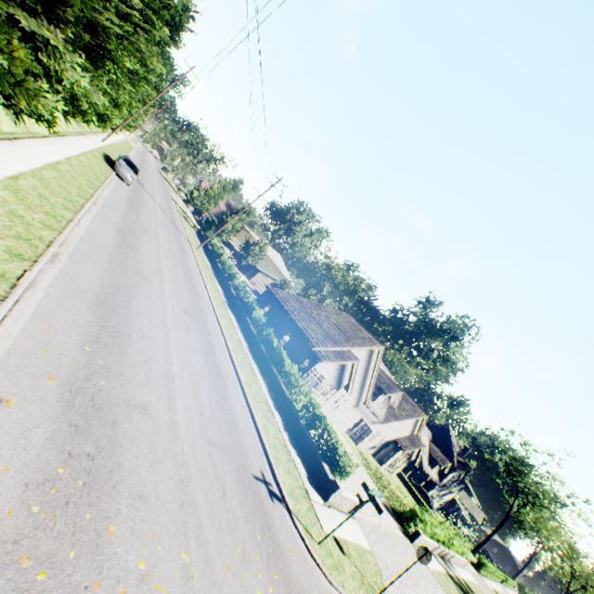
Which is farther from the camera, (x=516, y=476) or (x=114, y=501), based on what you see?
(x=516, y=476)

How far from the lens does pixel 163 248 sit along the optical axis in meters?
20.2

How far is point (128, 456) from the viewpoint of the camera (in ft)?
18.8

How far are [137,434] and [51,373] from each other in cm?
207

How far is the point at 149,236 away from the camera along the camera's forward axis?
63.3 feet

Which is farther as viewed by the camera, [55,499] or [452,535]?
[452,535]

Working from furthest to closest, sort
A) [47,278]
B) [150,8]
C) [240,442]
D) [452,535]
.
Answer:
[452,535], [150,8], [240,442], [47,278]

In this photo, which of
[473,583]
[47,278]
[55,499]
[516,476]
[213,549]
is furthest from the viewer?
[516,476]

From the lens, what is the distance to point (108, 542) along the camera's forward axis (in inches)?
171

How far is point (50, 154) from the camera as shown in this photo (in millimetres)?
13992

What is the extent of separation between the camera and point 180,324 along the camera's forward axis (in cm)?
1288

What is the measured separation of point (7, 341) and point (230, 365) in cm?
992

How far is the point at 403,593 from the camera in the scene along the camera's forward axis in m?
12.5

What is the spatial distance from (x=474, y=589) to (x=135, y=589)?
124 ft

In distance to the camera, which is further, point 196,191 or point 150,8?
point 196,191

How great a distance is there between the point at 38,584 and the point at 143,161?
2460 inches

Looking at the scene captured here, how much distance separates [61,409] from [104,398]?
1.03 metres

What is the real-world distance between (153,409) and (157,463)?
147 cm

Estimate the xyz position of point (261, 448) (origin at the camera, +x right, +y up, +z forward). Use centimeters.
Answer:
(-132, -560, 1095)

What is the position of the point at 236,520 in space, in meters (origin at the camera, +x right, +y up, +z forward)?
(-1.43, -5.27, 7.01)

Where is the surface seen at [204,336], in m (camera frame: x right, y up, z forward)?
(-4.49, -1.92, 14.45)

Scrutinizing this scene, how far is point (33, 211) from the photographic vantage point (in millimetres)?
9039

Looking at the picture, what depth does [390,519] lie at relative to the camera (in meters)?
19.8
